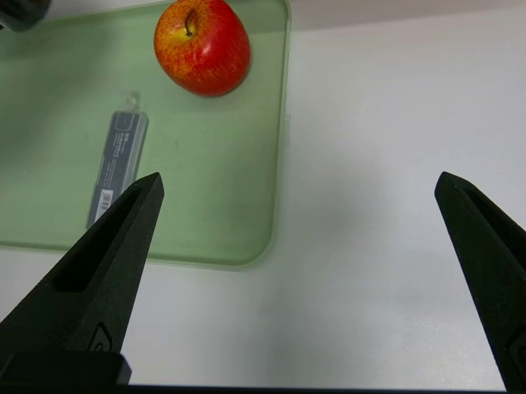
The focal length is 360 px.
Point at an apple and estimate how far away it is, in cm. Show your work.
Pixel: (202, 42)
Opposite edges: (154, 48), (250, 48)
Apparent size = 250 - 154 = 96 px
Actual size ~ 8.0 cm
Depth = focal length * actual size / apparent size = 360 * 8.0 / 96 = 30.0 cm
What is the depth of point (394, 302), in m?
0.270
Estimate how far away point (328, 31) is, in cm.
33.0
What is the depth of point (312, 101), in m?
0.321
